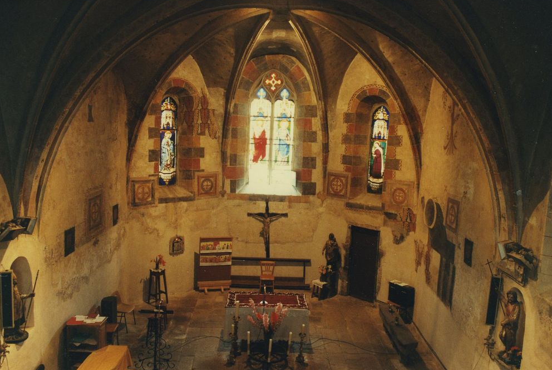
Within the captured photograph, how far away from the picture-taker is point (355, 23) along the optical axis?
1081 centimetres

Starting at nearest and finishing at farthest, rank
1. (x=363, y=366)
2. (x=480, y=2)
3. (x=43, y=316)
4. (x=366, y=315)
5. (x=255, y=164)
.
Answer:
(x=480, y=2), (x=43, y=316), (x=363, y=366), (x=366, y=315), (x=255, y=164)

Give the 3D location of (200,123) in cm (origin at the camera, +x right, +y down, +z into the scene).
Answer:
(-189, -154, 1354)

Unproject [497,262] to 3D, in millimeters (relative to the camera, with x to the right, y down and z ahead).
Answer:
(3343, 1173, 8167)

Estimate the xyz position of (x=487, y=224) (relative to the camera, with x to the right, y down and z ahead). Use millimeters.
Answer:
(3337, 620, 8544)

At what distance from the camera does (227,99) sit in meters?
13.7

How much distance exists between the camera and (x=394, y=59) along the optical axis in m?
11.2

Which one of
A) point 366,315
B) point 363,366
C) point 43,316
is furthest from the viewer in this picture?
point 366,315

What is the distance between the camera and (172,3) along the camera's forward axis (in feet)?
28.6

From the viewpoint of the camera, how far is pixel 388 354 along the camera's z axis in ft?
34.9

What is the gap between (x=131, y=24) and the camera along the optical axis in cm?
859

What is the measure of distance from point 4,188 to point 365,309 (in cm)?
853

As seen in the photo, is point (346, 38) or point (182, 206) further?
point (182, 206)

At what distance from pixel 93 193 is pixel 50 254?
1.88m

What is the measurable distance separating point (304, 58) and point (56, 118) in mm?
7209

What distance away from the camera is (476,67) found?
27.5 feet

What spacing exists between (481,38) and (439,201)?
413 centimetres

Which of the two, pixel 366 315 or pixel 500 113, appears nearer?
pixel 500 113

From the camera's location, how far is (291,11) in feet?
35.4

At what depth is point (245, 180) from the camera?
14634 mm

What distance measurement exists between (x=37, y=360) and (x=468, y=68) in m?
8.01

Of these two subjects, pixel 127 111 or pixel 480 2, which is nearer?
pixel 480 2

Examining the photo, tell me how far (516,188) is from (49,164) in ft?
22.2
